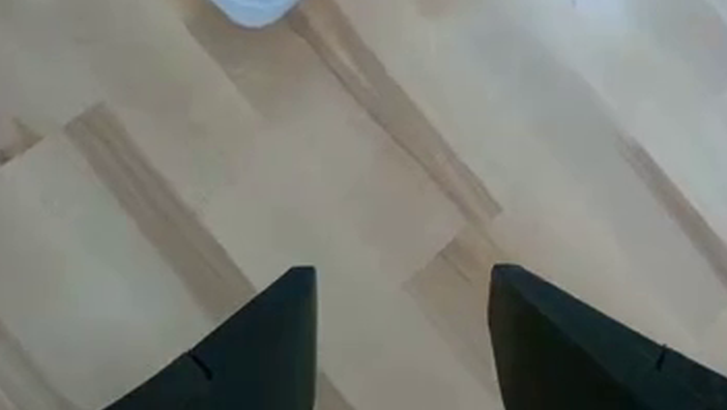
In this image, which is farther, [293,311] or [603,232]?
[603,232]

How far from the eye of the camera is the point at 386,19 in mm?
291

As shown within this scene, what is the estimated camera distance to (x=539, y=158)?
0.295 metres

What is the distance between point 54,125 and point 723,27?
12.39 inches

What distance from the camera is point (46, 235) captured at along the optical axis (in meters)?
0.240

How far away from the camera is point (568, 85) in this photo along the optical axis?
12.07 inches

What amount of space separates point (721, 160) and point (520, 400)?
0.273m

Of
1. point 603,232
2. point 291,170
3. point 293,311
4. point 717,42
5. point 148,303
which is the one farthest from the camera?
point 717,42

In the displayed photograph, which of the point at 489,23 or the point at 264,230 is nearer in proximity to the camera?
the point at 264,230

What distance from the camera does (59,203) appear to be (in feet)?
0.798

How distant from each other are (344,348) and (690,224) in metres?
0.169

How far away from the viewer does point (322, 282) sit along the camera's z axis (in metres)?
0.260

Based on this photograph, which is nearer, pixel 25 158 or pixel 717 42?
pixel 25 158

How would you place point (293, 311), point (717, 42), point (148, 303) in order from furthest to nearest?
point (717, 42), point (148, 303), point (293, 311)

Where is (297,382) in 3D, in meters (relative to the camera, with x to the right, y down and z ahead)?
(-0.008, 0.021, 0.082)

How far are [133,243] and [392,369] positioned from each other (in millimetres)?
108

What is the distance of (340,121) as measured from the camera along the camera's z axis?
0.906 feet

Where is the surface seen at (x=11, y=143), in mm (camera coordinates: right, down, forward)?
(-129, -22, 244)

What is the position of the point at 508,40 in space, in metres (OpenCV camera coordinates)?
(0.066, -0.075, 0.304)

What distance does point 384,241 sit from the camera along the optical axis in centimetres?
26.9

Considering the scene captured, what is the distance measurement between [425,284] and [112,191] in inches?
4.92

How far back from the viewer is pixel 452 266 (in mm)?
274

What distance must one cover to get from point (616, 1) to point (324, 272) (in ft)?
0.643
